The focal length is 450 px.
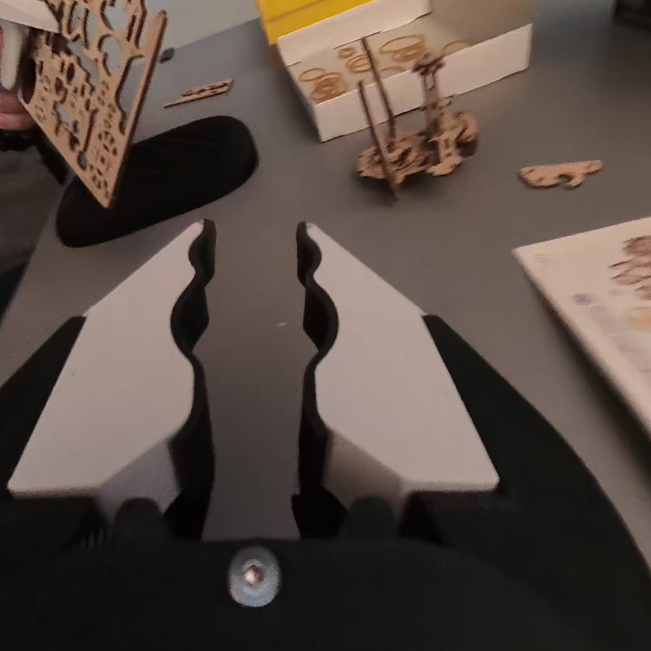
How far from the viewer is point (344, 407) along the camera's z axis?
7.8cm

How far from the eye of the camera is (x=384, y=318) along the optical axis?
9.7 centimetres

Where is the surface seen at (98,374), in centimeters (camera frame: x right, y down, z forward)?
(-4.0, 0.8, 7.7)

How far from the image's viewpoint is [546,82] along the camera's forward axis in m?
0.340

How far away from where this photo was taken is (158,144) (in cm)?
38.9

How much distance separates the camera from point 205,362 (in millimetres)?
249

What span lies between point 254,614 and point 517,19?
0.422 m

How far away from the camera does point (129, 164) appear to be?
0.377 m

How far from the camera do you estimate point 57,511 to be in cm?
6.0

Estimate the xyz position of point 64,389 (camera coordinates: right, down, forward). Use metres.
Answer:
(-0.045, 0.011, 0.074)

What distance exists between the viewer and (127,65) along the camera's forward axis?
0.627 feet

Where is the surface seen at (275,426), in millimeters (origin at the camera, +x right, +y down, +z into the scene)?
(-25, 44, 219)

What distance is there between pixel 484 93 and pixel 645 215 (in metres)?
0.164

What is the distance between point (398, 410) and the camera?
0.079 m
